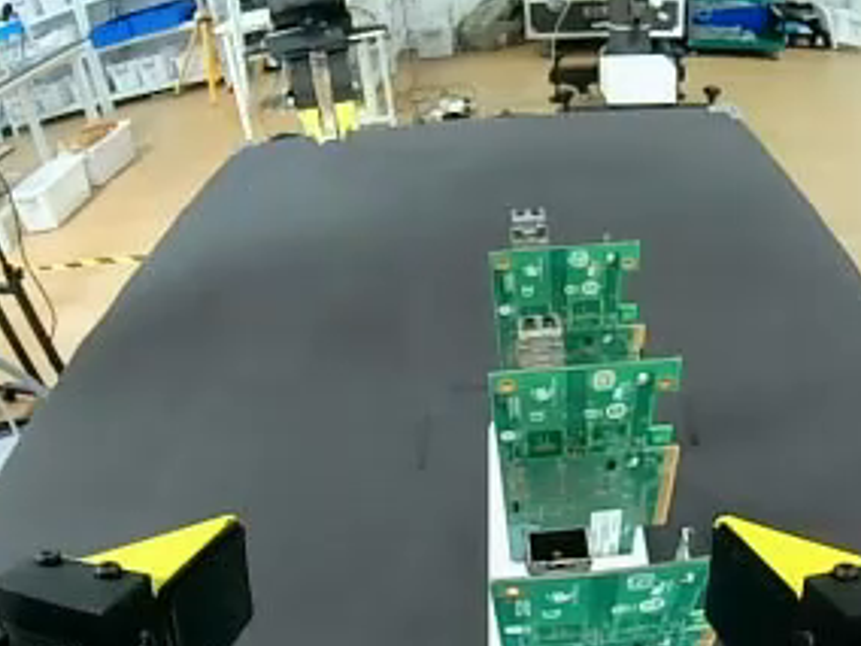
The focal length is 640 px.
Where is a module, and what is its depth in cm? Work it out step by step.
Location: (586, 453)
Endpoints: (505, 472), (677, 459)
Size in the image = sqrt((677 - 505)**2 + (472 - 459)**2) = 172 px
True size ~ 6.7 cm
Depth = focal length * true size / size in the image = 640 * 6.7 / 172 = 24.9 cm
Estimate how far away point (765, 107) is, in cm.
278.5
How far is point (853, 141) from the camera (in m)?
2.456
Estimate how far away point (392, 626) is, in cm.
28.2
